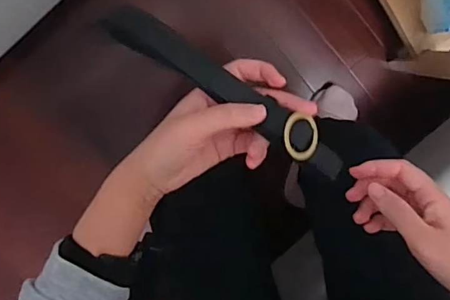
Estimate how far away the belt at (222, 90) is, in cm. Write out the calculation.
Edge pixels: (112, 10), (343, 168)
Actual size ≈ 24.0 cm
Size in the image = √((343 − 112)² + (168 − 10)²) = 280 px
Focal length ≈ 480 px
Distance = focal length × actual size / size in the image = 480 × 24.0 / 280 = 41.1 cm
